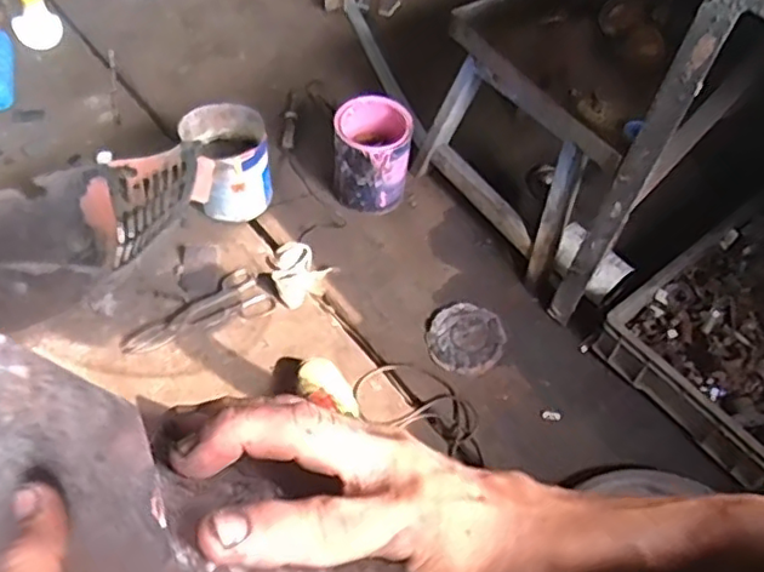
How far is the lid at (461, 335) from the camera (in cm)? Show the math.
Opposite edges: (425, 339), (507, 339)
True span ≈ 16.1 cm
Span in pixels = 507 - 425 = 82 px
Focal length ≈ 710 px
Depth = focal length * true span / span in pixels = 710 * 16.1 / 82 = 139.4 cm
